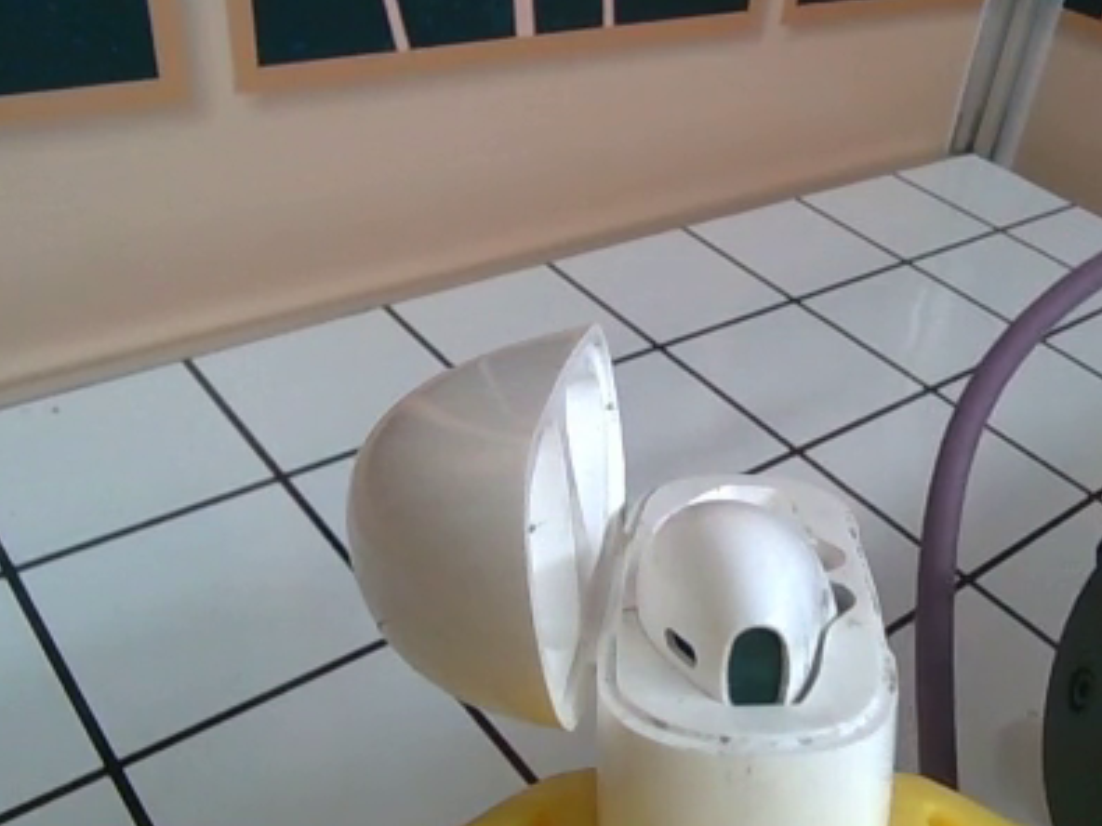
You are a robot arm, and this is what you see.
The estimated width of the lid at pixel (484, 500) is 0.9 in.
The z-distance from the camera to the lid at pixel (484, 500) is 3.5 in.
